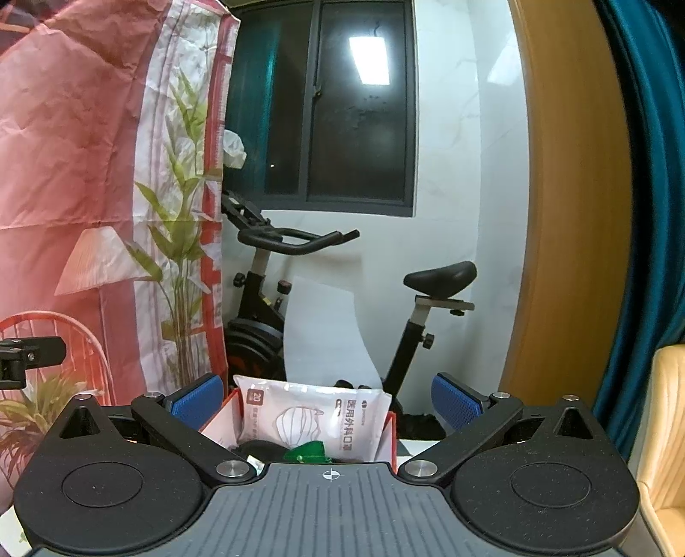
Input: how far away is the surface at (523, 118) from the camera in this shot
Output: 0.632 metres
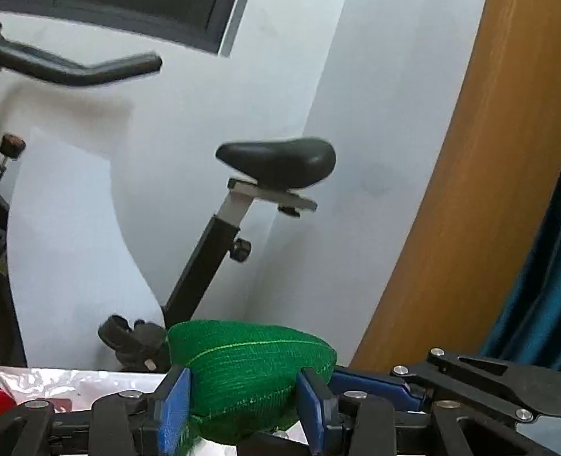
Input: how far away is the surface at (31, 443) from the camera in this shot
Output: 0.066 metres
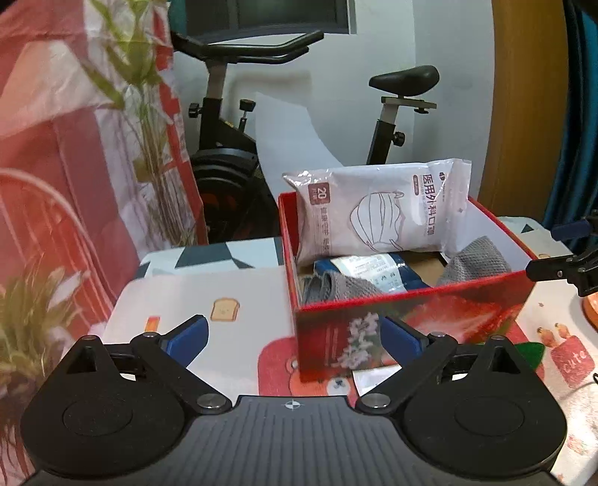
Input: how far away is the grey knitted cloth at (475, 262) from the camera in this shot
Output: 0.289 metres
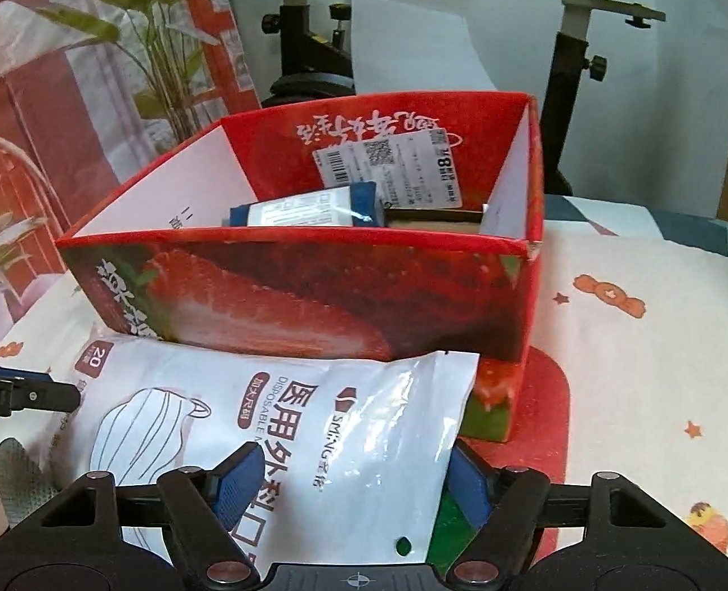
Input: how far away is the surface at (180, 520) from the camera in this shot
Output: 0.065 metres
